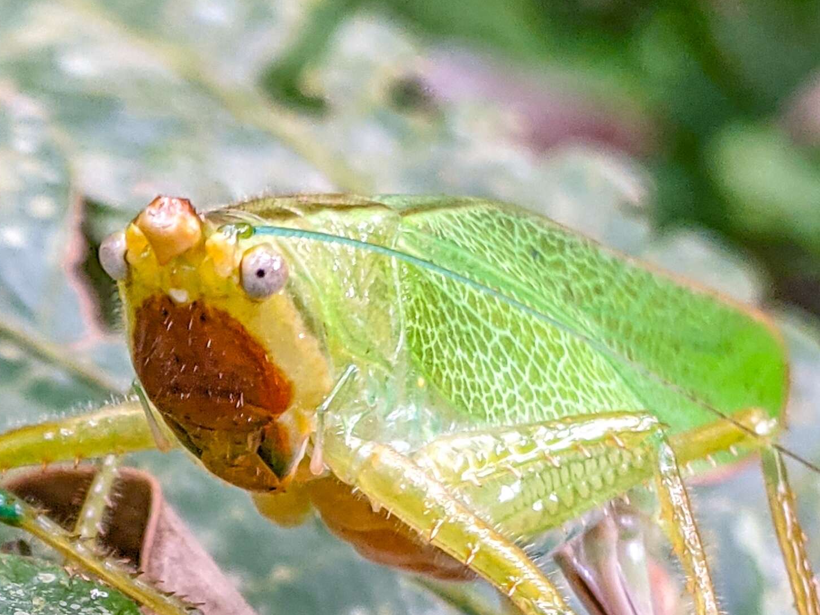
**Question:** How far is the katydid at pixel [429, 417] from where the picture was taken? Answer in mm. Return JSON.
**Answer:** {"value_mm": 100}

